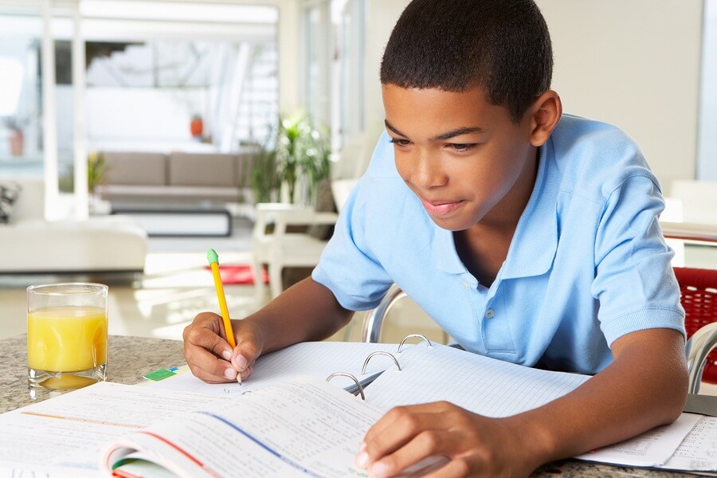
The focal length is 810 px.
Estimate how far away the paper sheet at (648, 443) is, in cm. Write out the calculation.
Opposite edges: (590, 461), (701, 415)
Actual span ≈ 10.5 cm
Span in the image = √((701 − 590)² + (461 − 415)²) = 120 px
Distance = focal length × actual span / span in the image = 810 × 10.5 / 120 = 70.9 cm
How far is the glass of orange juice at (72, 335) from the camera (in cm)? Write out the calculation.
Opposite edges: (67, 282), (67, 389)
Actual span ≈ 11.6 cm
Span in the image = 389 − 282 = 107 px
Distance = focal length × actual span / span in the image = 810 × 11.6 / 107 = 87.8 cm
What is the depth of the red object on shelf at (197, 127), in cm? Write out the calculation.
Opposite edges: (196, 114), (196, 138)
Actual span ≈ 35.7 cm
Span in the image = 138 − 114 = 24 px
Distance = focal length × actual span / span in the image = 810 × 35.7 / 24 = 1204.9 cm
